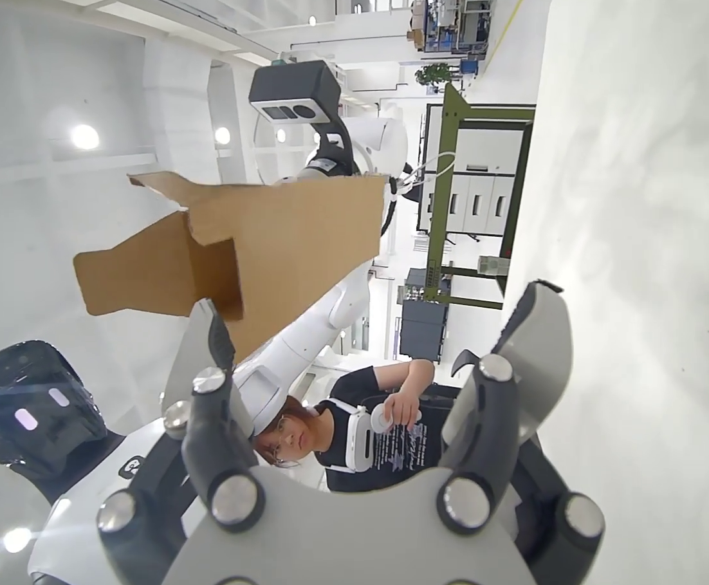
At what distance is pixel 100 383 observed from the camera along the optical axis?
3550 mm

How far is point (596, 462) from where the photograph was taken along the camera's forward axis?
26.0 cm

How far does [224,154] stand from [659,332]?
17.747 ft

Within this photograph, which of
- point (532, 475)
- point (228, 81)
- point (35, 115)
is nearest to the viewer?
point (532, 475)

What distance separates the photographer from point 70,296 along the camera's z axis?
127.88 inches

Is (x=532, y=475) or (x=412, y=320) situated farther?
(x=412, y=320)

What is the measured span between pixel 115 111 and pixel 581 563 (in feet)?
16.413

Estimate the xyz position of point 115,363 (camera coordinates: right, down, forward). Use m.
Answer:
(-2.929, 0.874, 3.695)

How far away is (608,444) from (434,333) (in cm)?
523.8

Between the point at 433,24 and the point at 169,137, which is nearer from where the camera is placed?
the point at 169,137

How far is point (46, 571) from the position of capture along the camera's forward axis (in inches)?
12.34

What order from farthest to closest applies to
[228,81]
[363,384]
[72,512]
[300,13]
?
[300,13], [228,81], [363,384], [72,512]

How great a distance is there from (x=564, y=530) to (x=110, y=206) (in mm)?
4709

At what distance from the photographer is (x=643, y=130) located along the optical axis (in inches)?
8.89

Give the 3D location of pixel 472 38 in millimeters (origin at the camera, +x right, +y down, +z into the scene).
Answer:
(1815, -3947, 4501)

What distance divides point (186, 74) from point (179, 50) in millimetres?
280

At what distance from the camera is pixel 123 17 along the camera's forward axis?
10.531ft

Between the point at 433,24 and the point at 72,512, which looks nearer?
the point at 72,512

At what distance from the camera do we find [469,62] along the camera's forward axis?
4769 millimetres

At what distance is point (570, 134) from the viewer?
0.370m

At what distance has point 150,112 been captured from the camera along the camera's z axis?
382.7 centimetres

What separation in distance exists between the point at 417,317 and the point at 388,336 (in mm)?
1115

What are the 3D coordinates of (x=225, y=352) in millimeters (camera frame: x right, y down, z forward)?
(-46, 22, 107)
